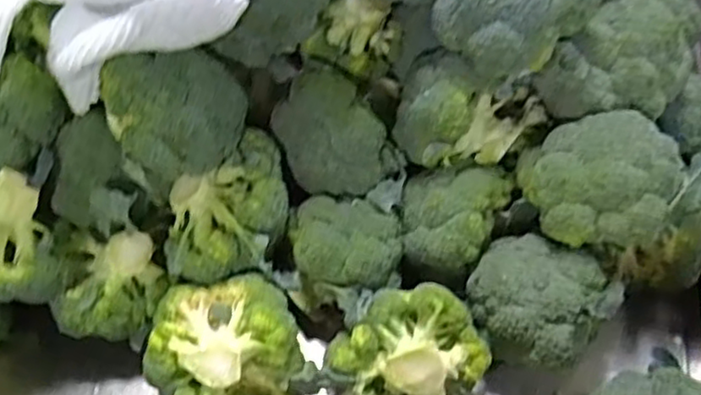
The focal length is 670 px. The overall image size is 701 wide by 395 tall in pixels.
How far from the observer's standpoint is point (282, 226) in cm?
55.5

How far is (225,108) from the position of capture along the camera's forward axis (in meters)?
0.511

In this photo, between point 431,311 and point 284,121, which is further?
point 284,121

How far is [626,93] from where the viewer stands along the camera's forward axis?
55.8 cm

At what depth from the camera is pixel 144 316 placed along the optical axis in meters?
0.563

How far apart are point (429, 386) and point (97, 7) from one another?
36.0cm

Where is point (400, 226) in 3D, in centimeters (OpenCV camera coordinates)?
(4.2, 2.5, 58.2)

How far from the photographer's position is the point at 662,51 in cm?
55.2

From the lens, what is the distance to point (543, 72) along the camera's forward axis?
0.576 metres

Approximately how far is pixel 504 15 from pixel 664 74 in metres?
0.151

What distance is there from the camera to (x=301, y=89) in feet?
1.863

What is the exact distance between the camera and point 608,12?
0.564 m

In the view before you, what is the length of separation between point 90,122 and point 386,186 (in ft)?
0.824

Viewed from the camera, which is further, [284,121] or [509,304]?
[284,121]

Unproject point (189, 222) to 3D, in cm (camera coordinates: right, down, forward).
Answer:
(-13.6, 2.1, 55.9)

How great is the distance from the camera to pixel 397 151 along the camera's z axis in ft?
1.995

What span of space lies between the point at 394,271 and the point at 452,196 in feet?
0.263

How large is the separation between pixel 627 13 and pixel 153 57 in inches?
14.67

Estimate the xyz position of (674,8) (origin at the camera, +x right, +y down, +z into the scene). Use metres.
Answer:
(0.318, -0.185, 0.698)

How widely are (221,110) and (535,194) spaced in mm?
253
